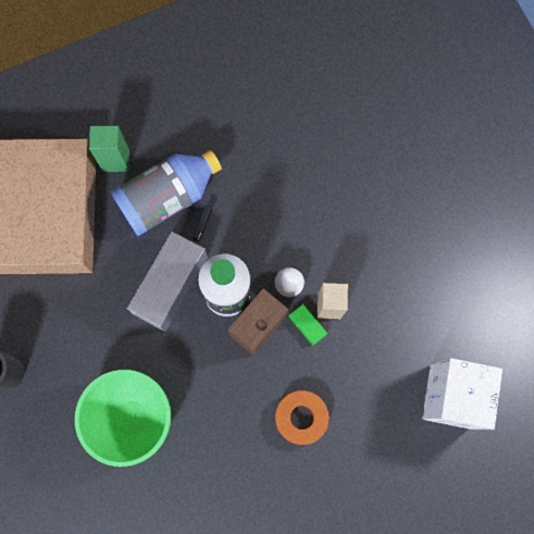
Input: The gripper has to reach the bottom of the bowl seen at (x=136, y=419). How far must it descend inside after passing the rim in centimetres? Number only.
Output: 5.7
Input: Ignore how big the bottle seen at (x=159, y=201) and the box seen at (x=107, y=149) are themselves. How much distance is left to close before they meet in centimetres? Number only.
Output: 3.0
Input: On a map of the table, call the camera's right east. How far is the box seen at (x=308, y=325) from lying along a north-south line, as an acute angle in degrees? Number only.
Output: 43
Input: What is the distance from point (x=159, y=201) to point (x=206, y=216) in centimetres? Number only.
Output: 7.4
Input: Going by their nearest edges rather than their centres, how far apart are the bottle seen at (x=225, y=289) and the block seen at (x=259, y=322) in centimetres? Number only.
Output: 1.0
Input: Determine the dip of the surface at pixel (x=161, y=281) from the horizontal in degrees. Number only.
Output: 0
